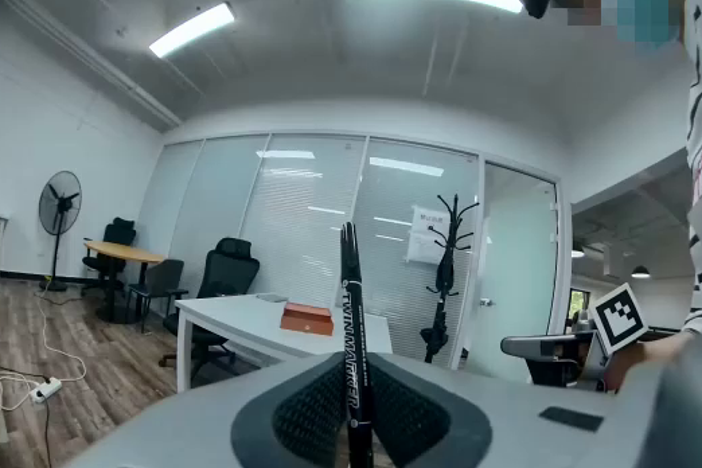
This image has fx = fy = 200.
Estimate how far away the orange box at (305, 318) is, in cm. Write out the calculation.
True size ≈ 25.4 cm
Opposite edges: (283, 315), (332, 323)
Apparent size = sqrt((332 - 283)^2 + (323 - 315)^2) = 50 px
Distance from the camera = focal length * true size / apparent size = 200 * 25.4 / 50 = 101.6 cm
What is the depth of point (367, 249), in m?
1.745
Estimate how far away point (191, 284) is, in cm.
194.7
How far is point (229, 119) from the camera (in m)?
2.176
